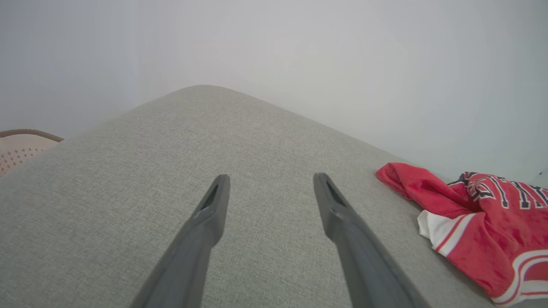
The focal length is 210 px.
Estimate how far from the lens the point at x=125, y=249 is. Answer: ~6.9 inches
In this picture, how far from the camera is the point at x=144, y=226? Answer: ~7.6 inches
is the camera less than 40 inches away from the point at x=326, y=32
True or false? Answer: True
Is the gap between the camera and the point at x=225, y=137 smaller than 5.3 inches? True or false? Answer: False
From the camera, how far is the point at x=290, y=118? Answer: ~17.6 inches
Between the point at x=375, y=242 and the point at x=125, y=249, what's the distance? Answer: ~7.9 inches
